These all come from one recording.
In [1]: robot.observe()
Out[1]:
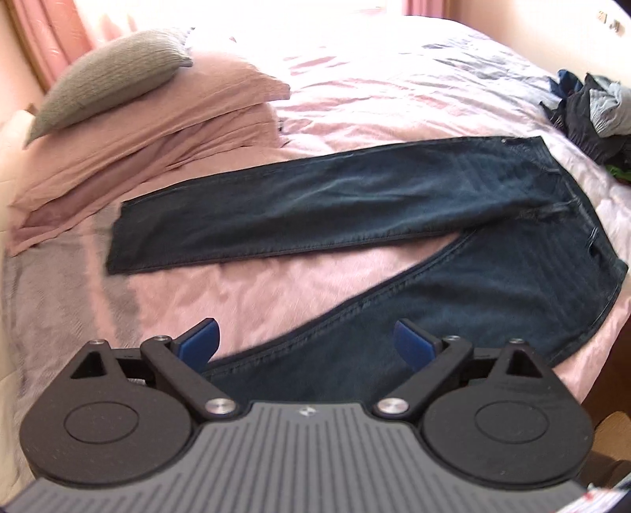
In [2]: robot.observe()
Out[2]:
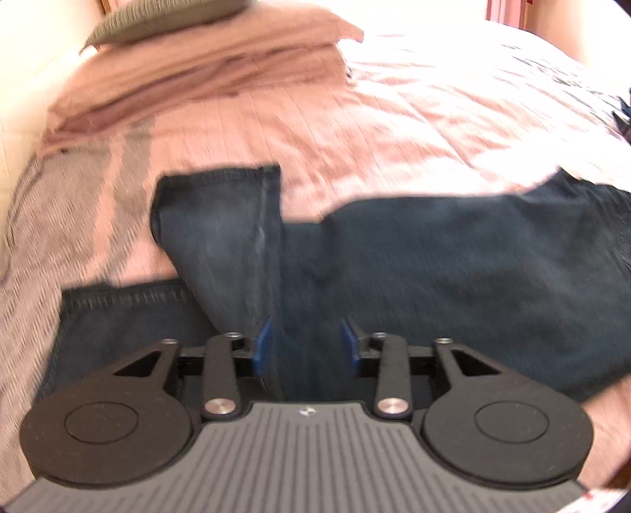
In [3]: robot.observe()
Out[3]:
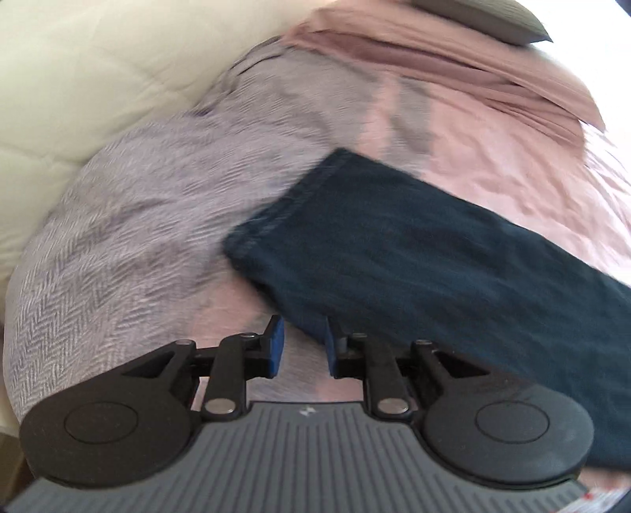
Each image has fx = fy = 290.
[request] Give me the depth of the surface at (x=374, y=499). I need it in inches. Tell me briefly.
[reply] Roughly 1.4 inches.
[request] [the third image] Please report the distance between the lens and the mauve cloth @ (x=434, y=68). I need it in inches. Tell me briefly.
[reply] 19.4 inches.
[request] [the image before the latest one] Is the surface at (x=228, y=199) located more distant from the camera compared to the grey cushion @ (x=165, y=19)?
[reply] no
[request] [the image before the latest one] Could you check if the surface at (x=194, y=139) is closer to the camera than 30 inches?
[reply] yes
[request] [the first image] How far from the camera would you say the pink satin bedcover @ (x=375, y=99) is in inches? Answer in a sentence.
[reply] It's roughly 25.8 inches from the lens.
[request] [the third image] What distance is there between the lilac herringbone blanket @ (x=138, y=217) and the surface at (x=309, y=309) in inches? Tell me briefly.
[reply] Just about 7.5 inches.
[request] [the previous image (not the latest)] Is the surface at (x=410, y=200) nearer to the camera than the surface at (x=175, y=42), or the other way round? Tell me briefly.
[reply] The surface at (x=410, y=200).
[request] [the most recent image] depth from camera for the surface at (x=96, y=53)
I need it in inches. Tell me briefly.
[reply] Roughly 10.1 inches from the viewpoint.
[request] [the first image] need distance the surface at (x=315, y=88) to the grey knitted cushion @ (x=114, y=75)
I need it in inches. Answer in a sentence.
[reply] The distance is about 20.0 inches.
